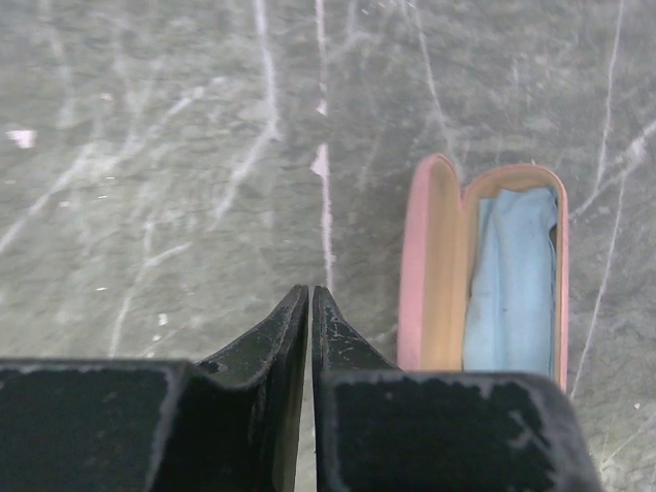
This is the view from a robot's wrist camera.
From the lens, point (126, 153) is about 10 inches away.
In camera coordinates, point (24, 113) has a depth of 9 inches.
Point (498, 96) sits 11 inches from the camera.
The estimated distance from point (126, 153) to point (155, 189) is 1 inch.
The z-distance from the camera to point (617, 338) is 11 inches.
